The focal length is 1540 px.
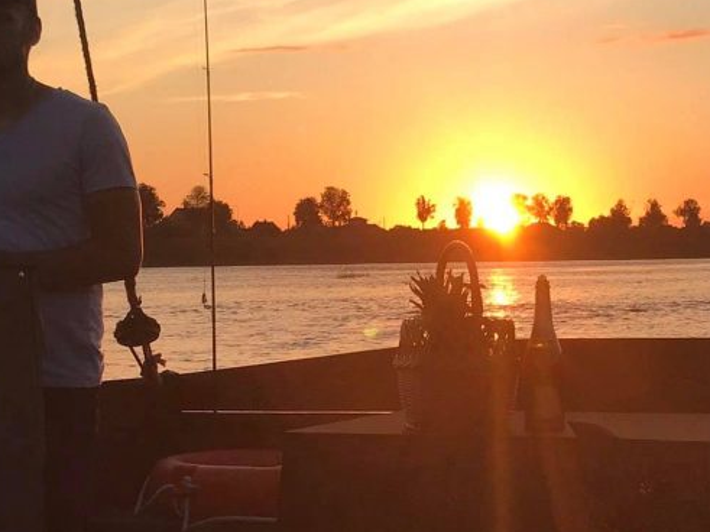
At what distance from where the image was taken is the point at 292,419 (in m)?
5.26

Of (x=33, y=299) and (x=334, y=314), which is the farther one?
(x=334, y=314)

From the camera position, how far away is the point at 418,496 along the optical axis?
350 cm

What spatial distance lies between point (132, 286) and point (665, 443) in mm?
1547

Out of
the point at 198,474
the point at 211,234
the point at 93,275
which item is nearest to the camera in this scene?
the point at 93,275

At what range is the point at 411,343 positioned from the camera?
142 inches

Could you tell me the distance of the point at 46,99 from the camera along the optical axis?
9.07 feet

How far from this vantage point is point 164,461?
483cm

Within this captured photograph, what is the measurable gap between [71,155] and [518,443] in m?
1.25

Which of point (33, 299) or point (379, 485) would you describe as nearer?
point (33, 299)

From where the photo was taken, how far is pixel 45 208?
2717 mm

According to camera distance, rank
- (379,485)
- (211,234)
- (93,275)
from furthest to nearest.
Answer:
(211,234), (379,485), (93,275)

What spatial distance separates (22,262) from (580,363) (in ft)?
9.91

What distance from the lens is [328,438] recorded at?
3.63 metres

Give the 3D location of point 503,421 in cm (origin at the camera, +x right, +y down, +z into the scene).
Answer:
(34, 36, 353)

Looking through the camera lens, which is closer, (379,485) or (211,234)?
(379,485)

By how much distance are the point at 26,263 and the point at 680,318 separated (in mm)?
58527

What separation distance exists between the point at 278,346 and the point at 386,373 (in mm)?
43835

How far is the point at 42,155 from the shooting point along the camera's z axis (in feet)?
8.88

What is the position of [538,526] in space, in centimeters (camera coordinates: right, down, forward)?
(41, 58, 340)

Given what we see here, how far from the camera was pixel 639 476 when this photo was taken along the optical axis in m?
3.24

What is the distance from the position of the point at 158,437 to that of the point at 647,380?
1.71 metres

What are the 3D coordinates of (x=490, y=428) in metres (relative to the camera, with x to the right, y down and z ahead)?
(0.31, 0.37, 3.51)
